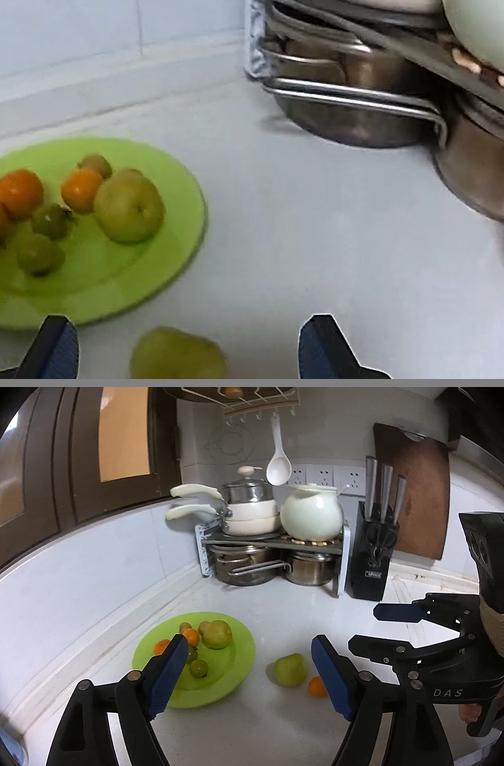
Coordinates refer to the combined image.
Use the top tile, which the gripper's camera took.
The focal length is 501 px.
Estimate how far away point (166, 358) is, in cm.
23.3
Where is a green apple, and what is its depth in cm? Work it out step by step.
Pixel: (130, 207)
Edges: (102, 182), (154, 234)
Apparent size = √((154 − 102)² + (234 − 182)²) = 74 px
Actual size ≈ 5.1 cm
Distance from the camera = focal length × actual size ÷ apparent size = 501 × 5.1 ÷ 74 = 34.5 cm
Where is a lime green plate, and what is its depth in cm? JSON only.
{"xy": [166, 257], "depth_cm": 32.8}
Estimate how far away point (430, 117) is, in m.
0.381
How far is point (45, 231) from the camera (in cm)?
35.2
